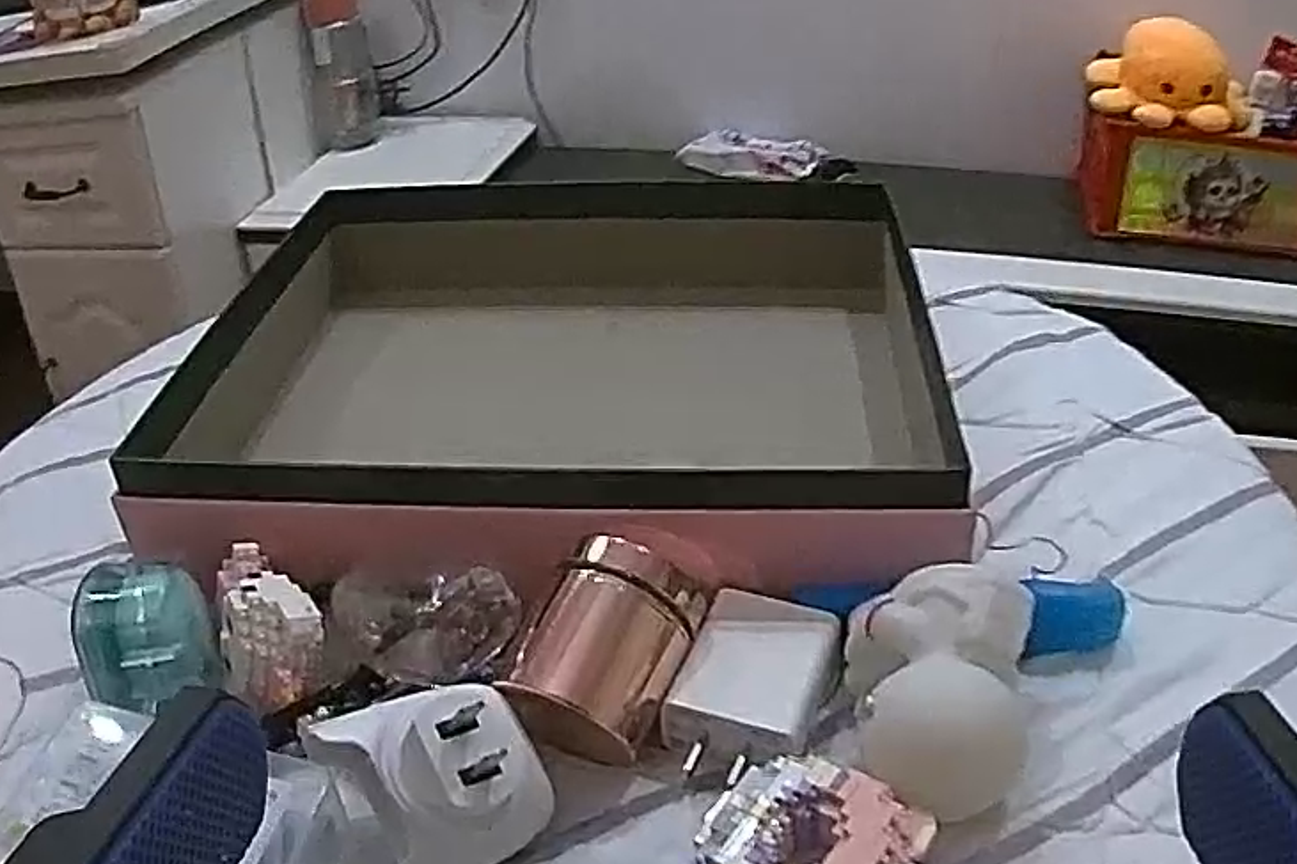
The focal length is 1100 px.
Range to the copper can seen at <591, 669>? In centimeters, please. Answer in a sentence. The depth of the copper can seen at <591, 669> is 28.8 cm.
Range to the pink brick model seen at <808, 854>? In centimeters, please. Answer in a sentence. The depth of the pink brick model seen at <808, 854> is 25.9 cm.
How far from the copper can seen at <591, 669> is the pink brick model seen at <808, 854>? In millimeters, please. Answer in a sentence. Going straight from the pink brick model seen at <808, 854> to the copper can seen at <591, 669> covers 76 mm.
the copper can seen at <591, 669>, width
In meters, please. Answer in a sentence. To grasp the copper can seen at <591, 669>, the gripper must open about 0.041 m.
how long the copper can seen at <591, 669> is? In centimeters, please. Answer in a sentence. The object referred to as the copper can seen at <591, 669> is roughly 6.2 cm long.
